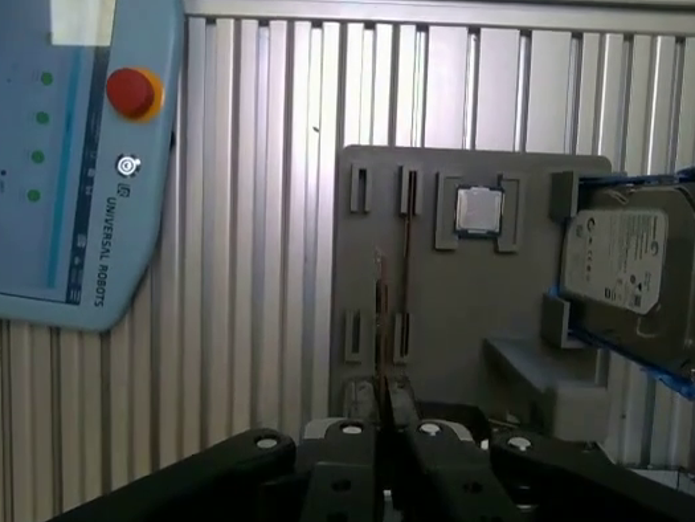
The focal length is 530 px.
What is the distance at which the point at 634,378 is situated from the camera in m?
0.421

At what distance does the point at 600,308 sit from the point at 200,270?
0.286 metres

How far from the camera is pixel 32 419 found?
16.46 inches

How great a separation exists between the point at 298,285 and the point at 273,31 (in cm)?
19.3

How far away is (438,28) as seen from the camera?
1.279 ft

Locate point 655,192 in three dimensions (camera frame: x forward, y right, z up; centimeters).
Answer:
(28.8, 17.0, 3.8)

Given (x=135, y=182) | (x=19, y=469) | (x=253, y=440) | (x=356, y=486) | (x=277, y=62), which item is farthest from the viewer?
(x=19, y=469)

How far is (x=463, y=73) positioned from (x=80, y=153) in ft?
0.941

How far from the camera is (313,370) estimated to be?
0.415 m

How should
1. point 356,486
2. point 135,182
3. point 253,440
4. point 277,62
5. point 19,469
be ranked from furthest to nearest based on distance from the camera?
point 19,469, point 277,62, point 135,182, point 253,440, point 356,486

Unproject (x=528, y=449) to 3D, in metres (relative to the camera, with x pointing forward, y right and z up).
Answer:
(0.119, 0.041, -0.043)

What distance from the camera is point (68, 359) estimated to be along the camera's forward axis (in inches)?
16.11

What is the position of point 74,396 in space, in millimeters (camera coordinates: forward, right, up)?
(413, -217, -108)

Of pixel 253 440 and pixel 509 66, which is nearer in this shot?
pixel 253 440

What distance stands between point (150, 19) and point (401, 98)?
187mm

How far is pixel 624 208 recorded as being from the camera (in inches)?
12.42

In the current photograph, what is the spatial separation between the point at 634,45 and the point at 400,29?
0.588 ft

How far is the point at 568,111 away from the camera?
0.398 m

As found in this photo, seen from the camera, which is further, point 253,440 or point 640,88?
point 640,88

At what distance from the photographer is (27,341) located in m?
0.409

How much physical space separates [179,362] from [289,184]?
0.165 metres

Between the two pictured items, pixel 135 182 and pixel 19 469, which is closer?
pixel 135 182

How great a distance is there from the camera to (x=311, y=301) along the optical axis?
0.410 metres
